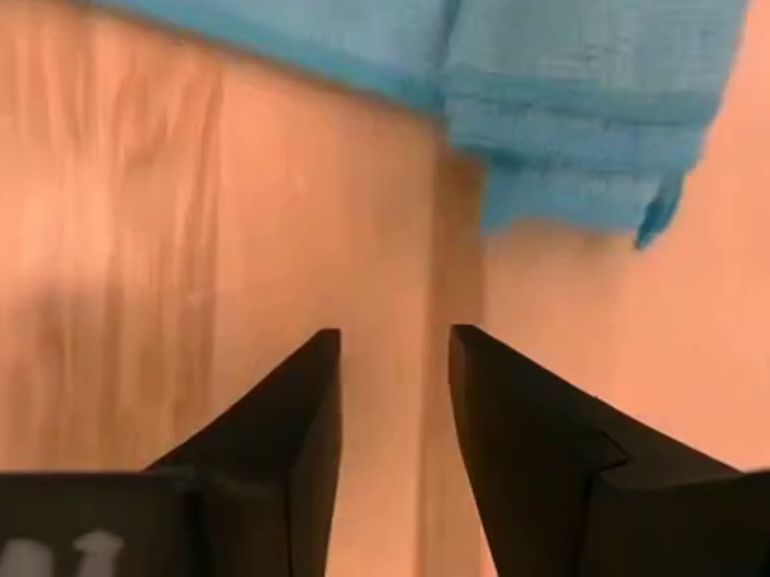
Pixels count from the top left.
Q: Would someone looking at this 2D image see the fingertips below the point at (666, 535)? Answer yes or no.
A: No.
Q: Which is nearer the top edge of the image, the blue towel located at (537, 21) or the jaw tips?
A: The blue towel located at (537, 21) is closer to the top edge than the jaw tips.
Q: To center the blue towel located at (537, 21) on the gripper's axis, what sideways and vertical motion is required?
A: Go 2.7 cm to the right and 5.7 cm up.
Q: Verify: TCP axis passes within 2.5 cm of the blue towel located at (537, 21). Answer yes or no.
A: No.
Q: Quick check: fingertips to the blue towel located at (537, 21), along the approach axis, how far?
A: 2.4 cm or so.
